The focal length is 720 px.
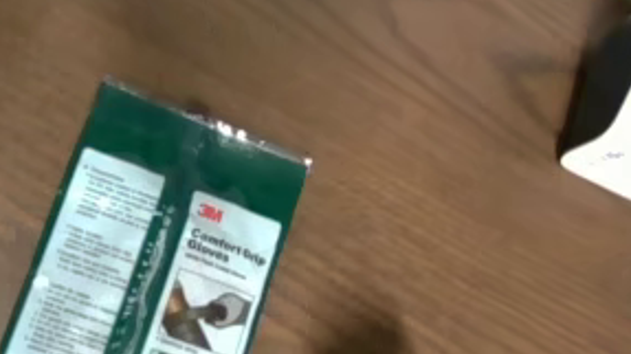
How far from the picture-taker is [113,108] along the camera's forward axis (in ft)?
1.369

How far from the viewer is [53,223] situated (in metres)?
0.394

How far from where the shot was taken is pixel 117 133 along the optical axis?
414 mm

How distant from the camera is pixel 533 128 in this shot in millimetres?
541

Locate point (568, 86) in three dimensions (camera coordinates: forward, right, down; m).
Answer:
(0.558, 0.183, -0.067)

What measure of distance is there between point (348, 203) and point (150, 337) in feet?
0.511

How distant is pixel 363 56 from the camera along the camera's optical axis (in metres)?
0.495

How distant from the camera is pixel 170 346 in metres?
0.403

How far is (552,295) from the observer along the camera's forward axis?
20.79 inches

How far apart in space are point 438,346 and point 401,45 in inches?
8.03

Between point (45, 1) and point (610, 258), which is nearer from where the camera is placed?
point (45, 1)

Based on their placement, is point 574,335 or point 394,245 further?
point 574,335

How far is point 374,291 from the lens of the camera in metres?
0.475

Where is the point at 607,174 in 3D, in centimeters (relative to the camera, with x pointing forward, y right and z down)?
(53.7, 20.1, -0.2)

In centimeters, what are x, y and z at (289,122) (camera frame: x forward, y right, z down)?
(46.6, -1.9, -3.6)

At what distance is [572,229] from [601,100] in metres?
0.093

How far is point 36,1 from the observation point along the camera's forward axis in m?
0.411

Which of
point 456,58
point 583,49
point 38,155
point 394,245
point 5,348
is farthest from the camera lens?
point 583,49

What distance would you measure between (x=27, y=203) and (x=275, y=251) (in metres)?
0.152

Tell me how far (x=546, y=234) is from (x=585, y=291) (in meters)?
0.050

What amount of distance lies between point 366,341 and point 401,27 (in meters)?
0.215

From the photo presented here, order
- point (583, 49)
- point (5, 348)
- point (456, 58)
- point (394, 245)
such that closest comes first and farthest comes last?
point (5, 348), point (394, 245), point (456, 58), point (583, 49)

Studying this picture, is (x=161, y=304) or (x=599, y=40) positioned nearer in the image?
(x=161, y=304)
